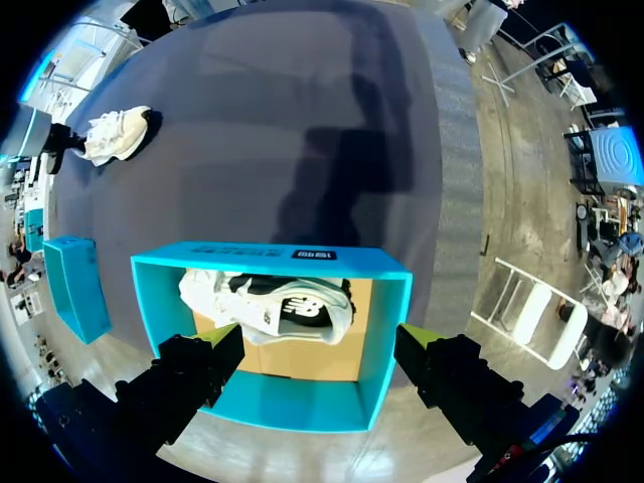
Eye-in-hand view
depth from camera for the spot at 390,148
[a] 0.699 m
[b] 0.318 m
[b]

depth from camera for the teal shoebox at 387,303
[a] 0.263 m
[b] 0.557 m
[a]

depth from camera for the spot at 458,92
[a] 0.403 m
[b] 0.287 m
[b]

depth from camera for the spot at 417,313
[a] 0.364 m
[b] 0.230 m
[a]

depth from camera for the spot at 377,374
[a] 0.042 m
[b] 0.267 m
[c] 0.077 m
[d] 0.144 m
[b]

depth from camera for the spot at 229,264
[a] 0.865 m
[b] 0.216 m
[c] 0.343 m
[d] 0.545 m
[b]

